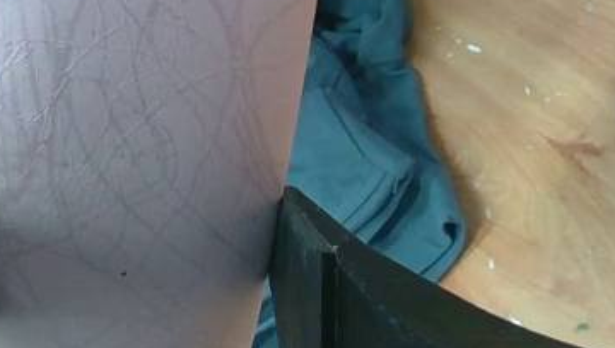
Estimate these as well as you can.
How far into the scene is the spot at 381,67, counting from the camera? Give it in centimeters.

38.6 cm

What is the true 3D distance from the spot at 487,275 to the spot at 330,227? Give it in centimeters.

21.9 cm

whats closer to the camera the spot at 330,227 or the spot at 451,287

the spot at 330,227

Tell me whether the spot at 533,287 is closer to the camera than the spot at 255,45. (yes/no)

no

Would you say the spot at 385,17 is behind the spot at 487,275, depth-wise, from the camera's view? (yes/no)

yes

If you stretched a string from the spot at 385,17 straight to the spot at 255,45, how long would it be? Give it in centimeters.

27.6 cm

